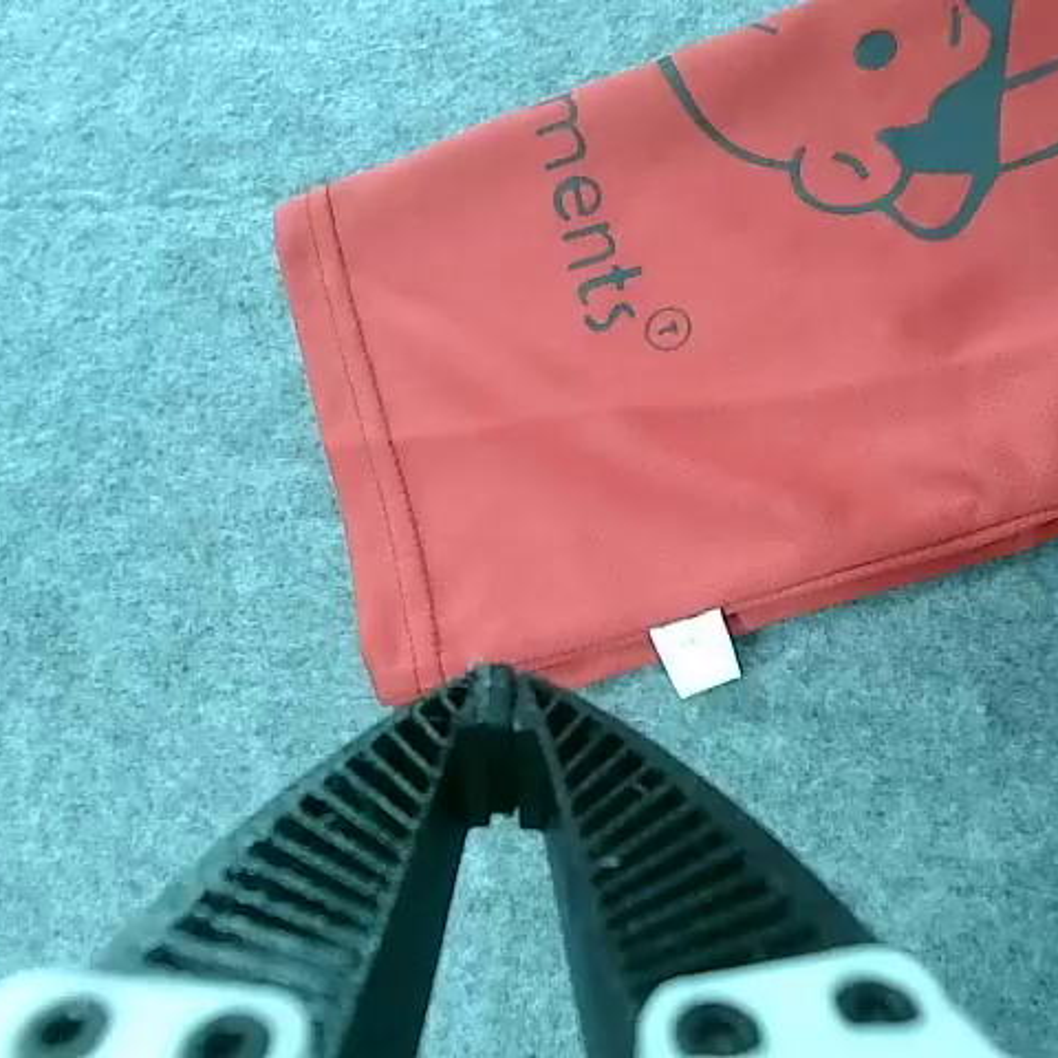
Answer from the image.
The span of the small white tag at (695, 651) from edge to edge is 1.6 centimeters.
